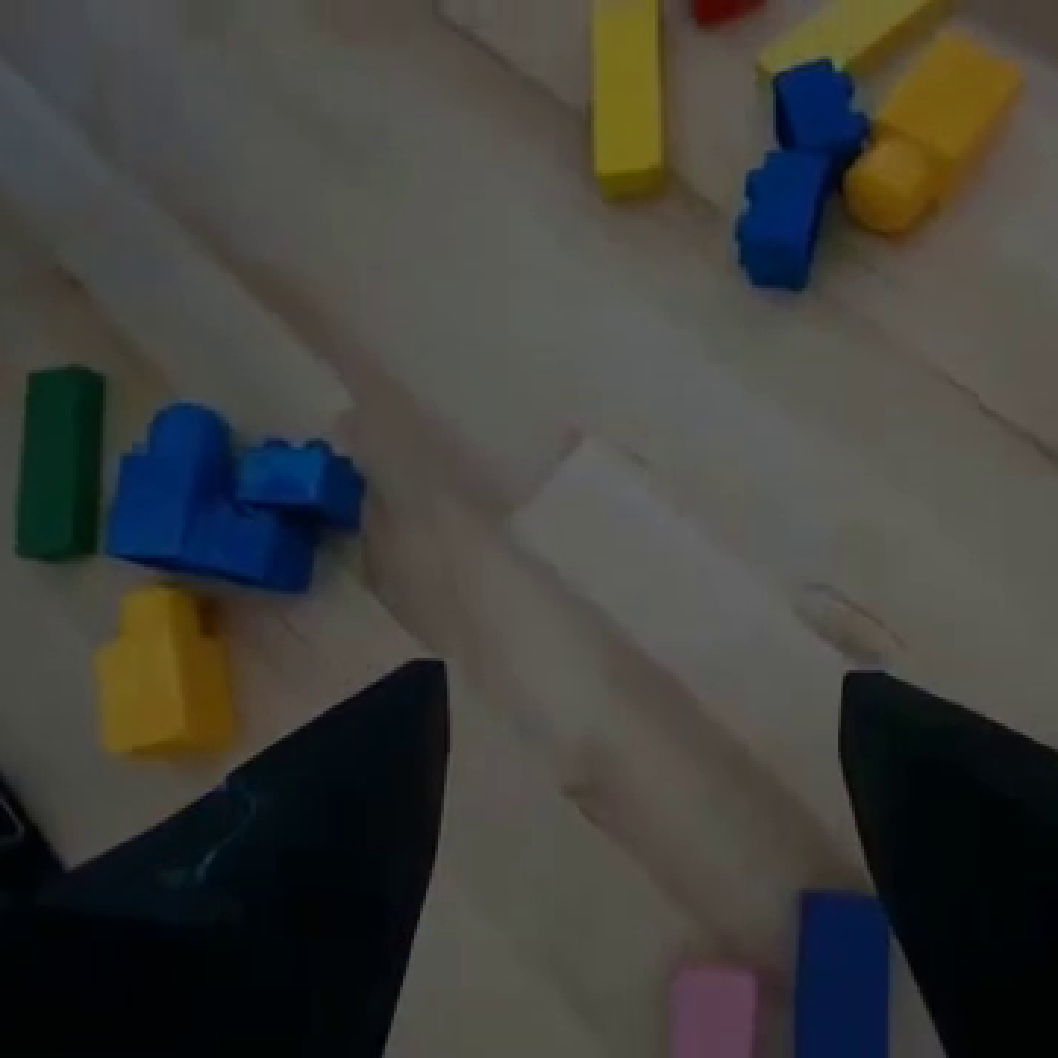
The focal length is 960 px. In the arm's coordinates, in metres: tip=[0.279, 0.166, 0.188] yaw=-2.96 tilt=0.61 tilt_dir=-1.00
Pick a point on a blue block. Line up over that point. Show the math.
Blue block: pixel (841, 980)
Going straight down, the gripper lands at: (762, 713)
Error right in the picture ~ 0.020 m
Error up in the picture ~ -0.074 m
Picture right, in the arm's axes = (cos(yaw), sin(yaw)) = (cos(-2.96), sin(-2.96)) = (-0.984, -0.181)
Picture up, in the arm's axes = (-sin(yaw), cos(yaw)) = (0.181, -0.984)
Move = error right * picture right + error up * picture up = 0.020 * (-0.984, -0.181) + (-0.074) * (0.181, -0.984) = (-0.033, 0.069) m
Goal = tip + move = (0.279, 0.166) + (-0.033, 0.069) = (0.246, 0.235) m
Distance to move = sqrt((-0.033)**2 + 0.069**2) = 0.076 m
Lined up already (within 0.02 m)? 0.076 >= 0.02, so no
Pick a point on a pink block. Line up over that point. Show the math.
Pink block: pixel (718, 1009)
Going straight down, the gripper lands at: (762, 713)
Error right in the picture ~ -0.014 m
Error up in the picture ~ -0.083 m
Picture right, in the arm's axes = (cos(yaw), sin(yaw)) = (cos(-2.96), sin(-2.96)) = (-0.984, -0.181)
Picture up, in the arm's axes = (-sin(yaw), cos(yaw)) = (0.181, -0.984)
Move = error right * picture right + error up * picture up = -0.014 * (-0.984, -0.181) + (-0.083) * (0.181, -0.984) = (-0.001, 0.084) m
Goal = tip + move = (0.279, 0.166) + (-0.001, 0.084) = (0.278, 0.250) m
Distance to move = sqrt((-0.001)**2 + 0.084**2) = 0.084 m
Lined up already (within 0.02 m)? 0.084 >= 0.02, so no
